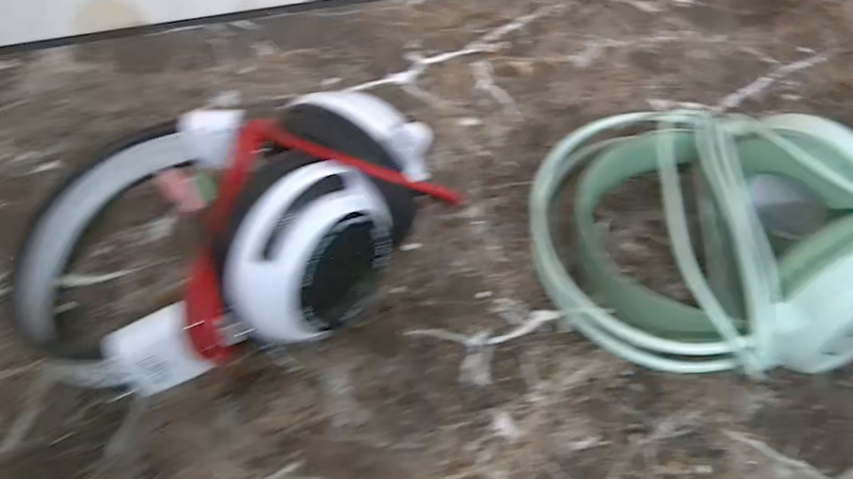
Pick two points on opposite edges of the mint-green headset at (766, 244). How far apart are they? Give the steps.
Physical span: about 15.3 cm
Opposite edges: (766, 117), (766, 369)
Span in pixels = 369 - 117 = 252 px
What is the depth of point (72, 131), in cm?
44.9
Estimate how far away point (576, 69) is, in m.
0.55
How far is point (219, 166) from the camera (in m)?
0.41
